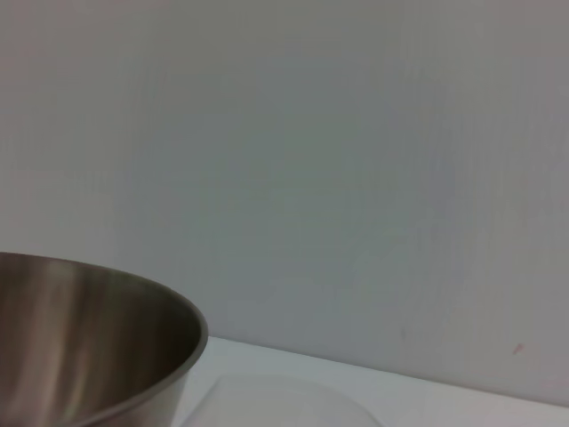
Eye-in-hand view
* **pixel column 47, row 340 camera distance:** 29.3 cm
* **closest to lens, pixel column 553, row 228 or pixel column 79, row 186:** pixel column 553, row 228
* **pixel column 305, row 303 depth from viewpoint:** 45.2 cm
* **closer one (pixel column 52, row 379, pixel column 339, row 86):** pixel column 52, row 379
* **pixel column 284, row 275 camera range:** 45.2 cm
